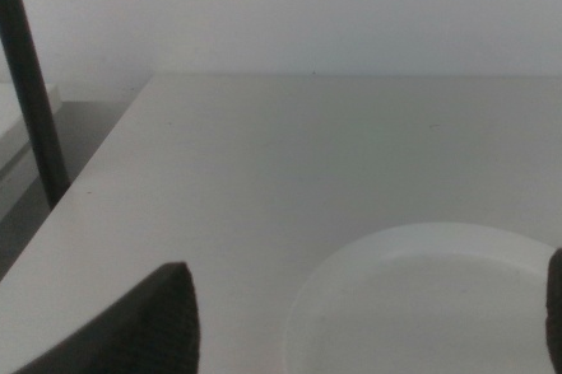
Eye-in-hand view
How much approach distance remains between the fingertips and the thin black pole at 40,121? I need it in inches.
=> 12.0 in
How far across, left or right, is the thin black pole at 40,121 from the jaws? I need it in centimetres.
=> left: 23.5 cm
